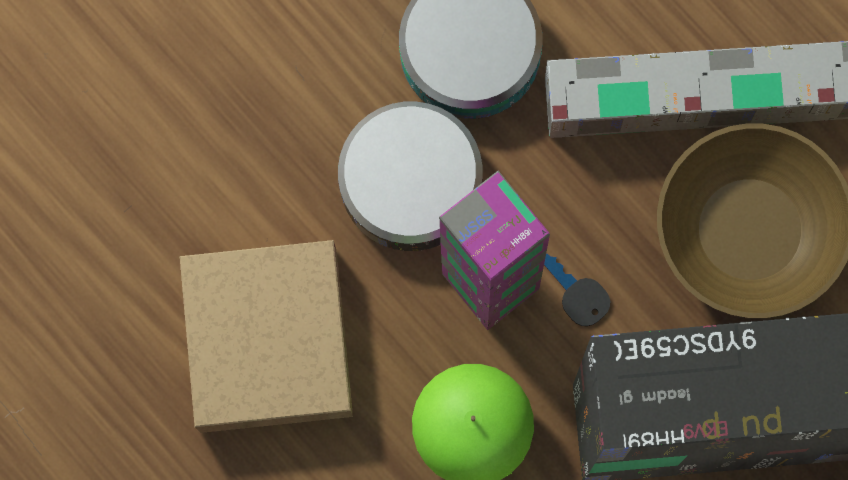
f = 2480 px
Could you tell me how far apart the bowl at column 754, row 220 and the key at column 580, row 295 really are?
Options: 0.11 metres | 0.25 metres

0.11 metres

does the box at column 492, row 249 sit further than 0.62 metres away from the lens
Options: Yes | No

Yes

Estimate how far from the lens the bowl at column 754, row 220 is.
Options: 2.83 metres | 0.77 metres | 1.47 metres

1.47 metres

Estimate the distance that separates the spot at column 354, row 477 and the box at column 492, row 249.
Options: 0.11 metres | 0.23 metres

0.23 metres

Depth-wise, which is further back, the key at column 580, row 295 or the spot at column 800, row 438?
Options: the spot at column 800, row 438 | the key at column 580, row 295

the key at column 580, row 295

distance camera the spot at column 528, row 57
Options: 1.46 metres | 0.82 metres

1.46 metres

